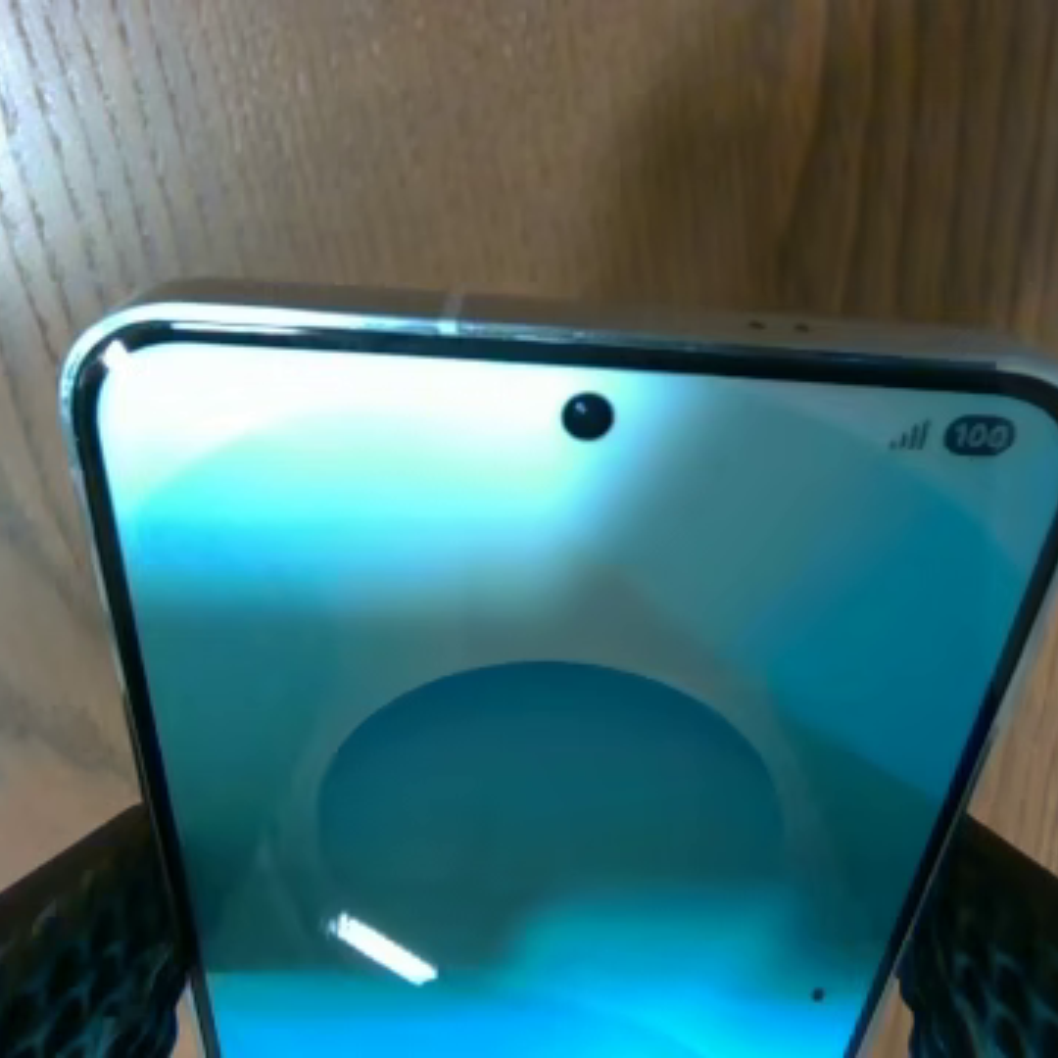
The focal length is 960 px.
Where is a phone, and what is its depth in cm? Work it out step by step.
Position in the image: (580, 574)
Edges: (121, 670), (1018, 670)
Size in the image = 1018 − 121 = 897 px
Real size ≈ 7.2 cm
Depth = focal length × real size / size in the image = 960 × 7.2 / 897 = 7.7 cm
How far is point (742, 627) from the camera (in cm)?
7.4
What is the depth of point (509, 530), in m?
0.07
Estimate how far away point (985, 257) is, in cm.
23.6
